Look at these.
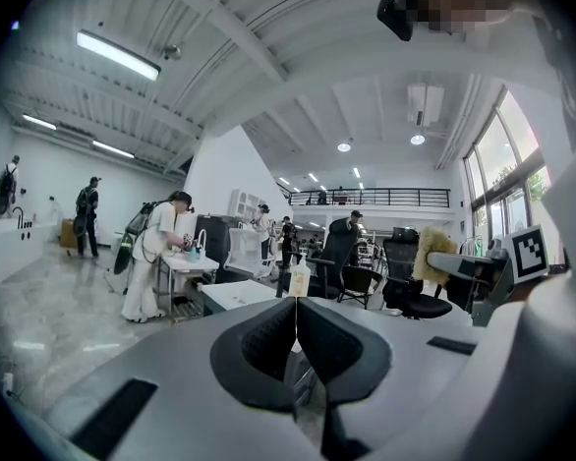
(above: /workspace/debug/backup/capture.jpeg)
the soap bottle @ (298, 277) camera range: 0.82 m.
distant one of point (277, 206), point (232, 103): Point (277, 206).
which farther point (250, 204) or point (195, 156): Point (250, 204).
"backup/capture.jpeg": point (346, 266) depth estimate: 1.38 m.
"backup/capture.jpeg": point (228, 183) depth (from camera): 3.22 m.
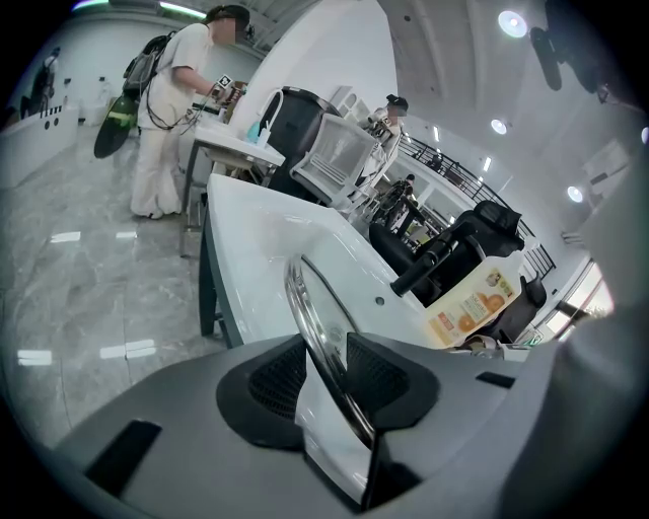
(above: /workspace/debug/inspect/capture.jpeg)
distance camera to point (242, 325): 0.12 m.
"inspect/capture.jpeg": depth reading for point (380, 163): 1.26 m.
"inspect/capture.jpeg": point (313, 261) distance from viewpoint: 0.41 m.
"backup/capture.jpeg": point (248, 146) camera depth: 3.64 m.
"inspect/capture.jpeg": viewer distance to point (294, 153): 1.10 m.
